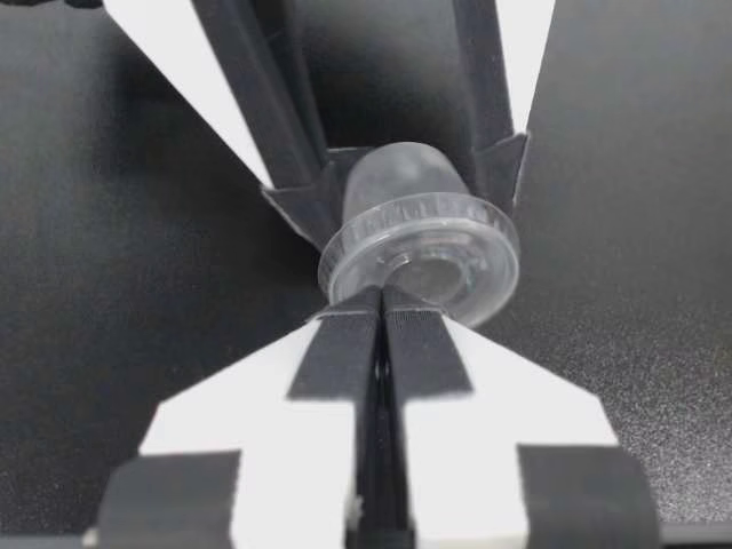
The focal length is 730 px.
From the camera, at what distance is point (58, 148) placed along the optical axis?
0.18m

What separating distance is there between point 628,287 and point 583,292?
0.01 metres

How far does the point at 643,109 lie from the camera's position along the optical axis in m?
0.20

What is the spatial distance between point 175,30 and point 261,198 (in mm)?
68

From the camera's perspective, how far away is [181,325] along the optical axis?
0.17m

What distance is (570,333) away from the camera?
0.590 ft

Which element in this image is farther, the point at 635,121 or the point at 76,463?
the point at 635,121

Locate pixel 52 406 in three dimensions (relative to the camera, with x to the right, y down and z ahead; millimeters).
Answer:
(-74, 30, 160)

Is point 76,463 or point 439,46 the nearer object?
point 76,463

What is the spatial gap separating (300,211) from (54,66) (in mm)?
89

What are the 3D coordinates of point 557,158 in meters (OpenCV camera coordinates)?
(0.045, -0.030, 0.195)

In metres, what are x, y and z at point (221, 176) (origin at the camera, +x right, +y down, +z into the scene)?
(-0.042, -0.023, 0.182)

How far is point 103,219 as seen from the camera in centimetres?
17.5

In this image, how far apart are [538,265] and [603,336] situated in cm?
2.4

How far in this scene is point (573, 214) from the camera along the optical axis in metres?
0.19

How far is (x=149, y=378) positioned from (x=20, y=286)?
0.04 m

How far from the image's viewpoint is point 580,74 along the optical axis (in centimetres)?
20.5

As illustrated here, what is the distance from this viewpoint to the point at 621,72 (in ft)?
0.68

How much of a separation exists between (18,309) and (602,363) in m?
0.14

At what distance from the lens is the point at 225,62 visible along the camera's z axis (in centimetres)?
12.1
